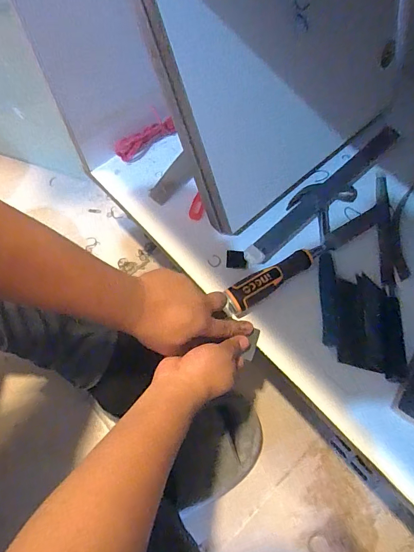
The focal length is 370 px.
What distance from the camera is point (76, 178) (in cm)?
77.6

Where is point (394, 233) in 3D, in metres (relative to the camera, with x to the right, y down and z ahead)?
(0.277, -0.063, 0.537)

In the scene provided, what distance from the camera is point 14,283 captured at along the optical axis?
31.2 cm

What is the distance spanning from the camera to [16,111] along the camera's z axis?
768mm

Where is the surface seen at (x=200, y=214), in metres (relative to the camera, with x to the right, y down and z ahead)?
(-0.010, -0.094, 0.555)

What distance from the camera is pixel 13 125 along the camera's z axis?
30.59 inches

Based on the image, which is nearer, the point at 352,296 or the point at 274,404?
the point at 352,296

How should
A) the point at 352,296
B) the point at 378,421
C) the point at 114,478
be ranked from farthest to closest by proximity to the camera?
the point at 352,296, the point at 378,421, the point at 114,478

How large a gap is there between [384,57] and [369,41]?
0.139ft

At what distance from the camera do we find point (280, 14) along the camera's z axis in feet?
1.403

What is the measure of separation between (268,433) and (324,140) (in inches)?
18.69

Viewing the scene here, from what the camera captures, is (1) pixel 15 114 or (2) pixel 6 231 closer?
(2) pixel 6 231

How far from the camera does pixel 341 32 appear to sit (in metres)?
0.474

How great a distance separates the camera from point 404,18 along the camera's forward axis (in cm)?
48.5

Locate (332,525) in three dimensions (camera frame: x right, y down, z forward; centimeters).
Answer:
(18.6, 36.8, 53.9)

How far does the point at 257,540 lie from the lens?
0.531 metres

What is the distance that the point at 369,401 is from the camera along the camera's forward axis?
0.451 metres

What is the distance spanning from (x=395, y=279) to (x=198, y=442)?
36.2cm

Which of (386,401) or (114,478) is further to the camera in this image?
(386,401)

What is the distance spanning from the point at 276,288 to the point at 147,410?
0.240 metres

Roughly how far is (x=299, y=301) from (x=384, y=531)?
0.372 metres

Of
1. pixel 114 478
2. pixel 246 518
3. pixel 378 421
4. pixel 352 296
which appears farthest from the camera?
pixel 246 518

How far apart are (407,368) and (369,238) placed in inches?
7.16
